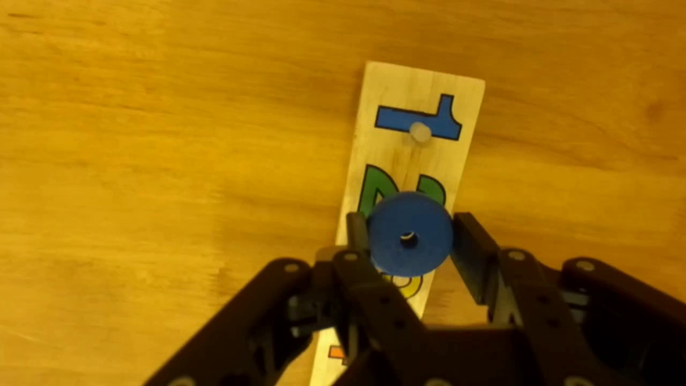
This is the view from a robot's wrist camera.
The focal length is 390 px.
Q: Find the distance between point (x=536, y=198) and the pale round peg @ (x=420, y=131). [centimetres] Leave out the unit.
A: 7.1
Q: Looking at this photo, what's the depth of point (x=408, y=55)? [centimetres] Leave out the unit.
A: 17.6
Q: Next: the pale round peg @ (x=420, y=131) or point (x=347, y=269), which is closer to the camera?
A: point (x=347, y=269)
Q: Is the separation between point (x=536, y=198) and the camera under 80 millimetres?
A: nope
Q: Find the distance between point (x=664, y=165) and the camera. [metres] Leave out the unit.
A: 0.196
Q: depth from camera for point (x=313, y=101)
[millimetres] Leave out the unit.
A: 181
